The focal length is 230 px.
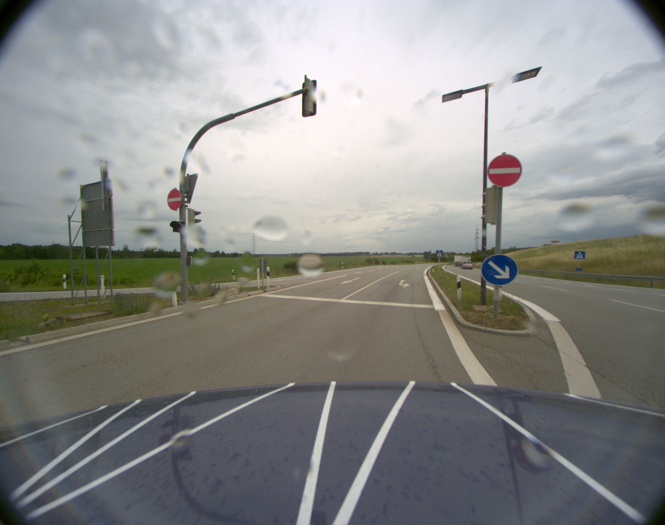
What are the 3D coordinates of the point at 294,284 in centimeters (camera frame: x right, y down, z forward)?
(-252, 126, 1487)

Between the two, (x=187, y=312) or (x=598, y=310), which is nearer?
(x=187, y=312)

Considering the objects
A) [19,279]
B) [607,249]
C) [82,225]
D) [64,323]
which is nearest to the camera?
[64,323]

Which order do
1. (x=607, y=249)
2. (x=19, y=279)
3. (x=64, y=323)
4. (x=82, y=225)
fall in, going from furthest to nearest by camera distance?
(x=607, y=249)
(x=19, y=279)
(x=82, y=225)
(x=64, y=323)

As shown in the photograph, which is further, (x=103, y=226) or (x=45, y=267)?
(x=45, y=267)

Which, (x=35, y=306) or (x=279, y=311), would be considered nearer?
(x=279, y=311)

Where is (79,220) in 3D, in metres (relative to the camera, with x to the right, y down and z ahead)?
(-9.59, -1.67, 8.81)

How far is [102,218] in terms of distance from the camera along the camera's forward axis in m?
8.27

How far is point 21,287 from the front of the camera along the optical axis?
16.8 metres

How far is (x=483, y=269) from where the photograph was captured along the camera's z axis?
5571mm

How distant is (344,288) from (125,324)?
9443 mm

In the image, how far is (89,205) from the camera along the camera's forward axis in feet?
28.2

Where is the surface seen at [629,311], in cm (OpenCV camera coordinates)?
(999, 157, 790)

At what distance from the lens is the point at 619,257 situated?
27.9 metres

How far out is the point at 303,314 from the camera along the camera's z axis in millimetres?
7325

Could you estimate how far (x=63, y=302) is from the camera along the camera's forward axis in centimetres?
939

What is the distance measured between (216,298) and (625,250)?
4999 cm

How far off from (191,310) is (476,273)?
8.37m

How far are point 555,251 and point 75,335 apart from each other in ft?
225

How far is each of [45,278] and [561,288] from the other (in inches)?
1495

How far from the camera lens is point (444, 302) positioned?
28.8ft

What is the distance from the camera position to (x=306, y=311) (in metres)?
7.68

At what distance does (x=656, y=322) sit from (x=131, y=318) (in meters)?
14.4
